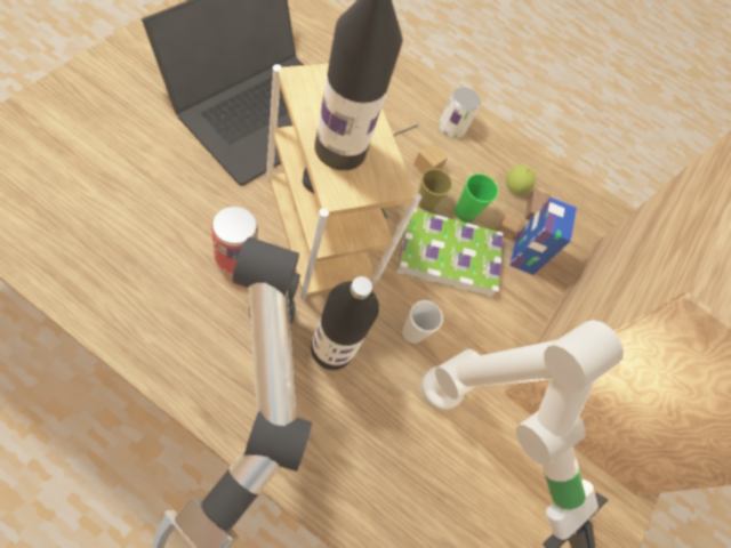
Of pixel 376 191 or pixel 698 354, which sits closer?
pixel 698 354

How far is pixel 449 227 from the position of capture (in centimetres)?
123.7

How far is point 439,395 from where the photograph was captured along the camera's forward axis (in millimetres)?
1057

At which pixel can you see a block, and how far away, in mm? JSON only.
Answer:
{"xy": [508, 226], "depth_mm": 1264}

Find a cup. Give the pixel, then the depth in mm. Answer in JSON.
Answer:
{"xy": [424, 320], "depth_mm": 1127}

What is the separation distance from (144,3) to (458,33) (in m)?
1.386

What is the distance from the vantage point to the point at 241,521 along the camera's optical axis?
150.8 cm

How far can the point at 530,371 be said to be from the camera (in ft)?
2.486

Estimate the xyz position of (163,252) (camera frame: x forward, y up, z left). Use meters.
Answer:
(1.111, 0.043, 0.411)

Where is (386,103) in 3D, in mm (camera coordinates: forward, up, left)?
(1407, 441, -55)

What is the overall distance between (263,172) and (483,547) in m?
0.885

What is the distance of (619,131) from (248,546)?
7.438 feet

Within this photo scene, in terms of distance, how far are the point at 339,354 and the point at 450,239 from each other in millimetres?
407

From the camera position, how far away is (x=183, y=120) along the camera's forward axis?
1.245 meters

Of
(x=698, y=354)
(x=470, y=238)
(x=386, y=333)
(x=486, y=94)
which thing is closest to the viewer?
(x=698, y=354)

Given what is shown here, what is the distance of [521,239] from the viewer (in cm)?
125.3

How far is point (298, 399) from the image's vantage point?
103.8 centimetres

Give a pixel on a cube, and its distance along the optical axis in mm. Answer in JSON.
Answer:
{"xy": [430, 159], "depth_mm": 1289}

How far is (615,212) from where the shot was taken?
1401mm

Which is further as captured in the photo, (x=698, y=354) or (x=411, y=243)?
(x=411, y=243)

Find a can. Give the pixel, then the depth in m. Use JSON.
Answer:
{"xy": [459, 112], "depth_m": 1.317}
